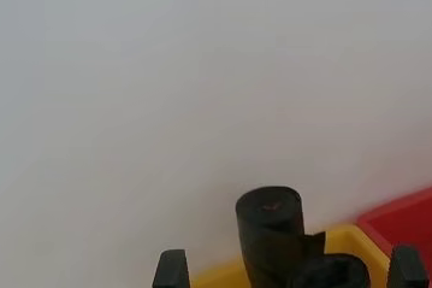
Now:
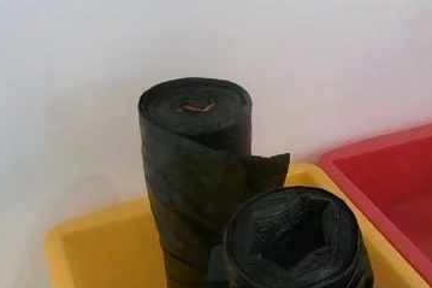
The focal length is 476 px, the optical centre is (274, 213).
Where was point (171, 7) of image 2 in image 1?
[246, 139]
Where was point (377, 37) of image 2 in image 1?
[388, 130]
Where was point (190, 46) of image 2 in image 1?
[259, 159]
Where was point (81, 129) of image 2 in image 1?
[194, 220]
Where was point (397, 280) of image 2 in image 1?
out of view
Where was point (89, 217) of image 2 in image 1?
[202, 277]
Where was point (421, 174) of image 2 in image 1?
out of view
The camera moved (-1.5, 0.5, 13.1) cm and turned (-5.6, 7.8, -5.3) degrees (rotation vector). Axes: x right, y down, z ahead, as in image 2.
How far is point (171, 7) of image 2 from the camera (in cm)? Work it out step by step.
Same point in image 1: (246, 139)
Lens distortion: small
With the camera's turn undone = (246, 139) rotated by (5.6, -7.8, 5.3) degrees = (188, 83)
Disparity in y = 83 − 7 = 76 px
Pixels from centre = 83 − 213 = -130 px
Depth = (focal length × move down − pixels from centre × move ahead) ÷ disparity = (476 × 0.5 − (-130) × 13.1) ÷ 76 = (238 − (-1703)) ÷ 76 = 1941 ÷ 76 = 25.5 cm
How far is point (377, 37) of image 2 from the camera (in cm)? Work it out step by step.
Same point in image 1: (388, 130)
Lens distortion: small
With the camera's turn undone = (388, 130) rotated by (5.6, -7.8, 5.3) degrees = (332, 92)
Disparity in y = 92 − 37 = 55 px
Pixels from centre = 92 − 213 = -121 px
Depth = (focal length × move down − pixels from centre × move ahead) ÷ disparity = (476 × 0.5 − (-121) × 13.1) ÷ 55 = (238 − (-1585.1)) ÷ 55 = 1823.1 ÷ 55 = 33.1 cm
